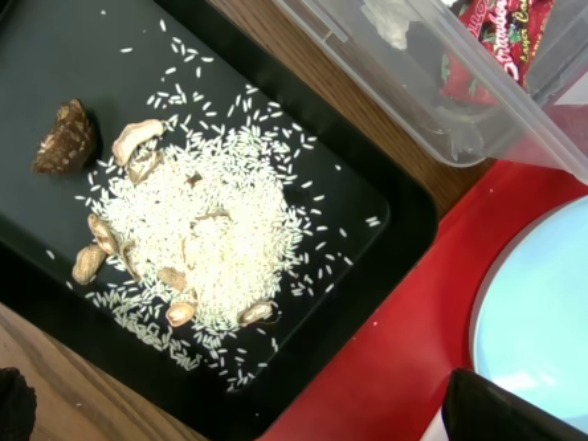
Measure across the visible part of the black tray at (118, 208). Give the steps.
Physical size ~ 19.1 cm
Edges: (40, 328), (237, 30)
Size in the image = sqrt((237 - 40)**2 + (328 - 30)**2) = 357 px
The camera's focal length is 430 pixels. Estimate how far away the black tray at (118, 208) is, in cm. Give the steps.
Depth = focal length * physical size / size in the image = 430 * 19.1 / 357 = 23.0 cm
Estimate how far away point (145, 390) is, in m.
0.25
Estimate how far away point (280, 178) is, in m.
0.26
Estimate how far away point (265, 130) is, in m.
0.25
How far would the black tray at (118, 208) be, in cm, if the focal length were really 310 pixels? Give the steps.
Depth = focal length * physical size / size in the image = 310 * 19.1 / 357 = 16.6 cm
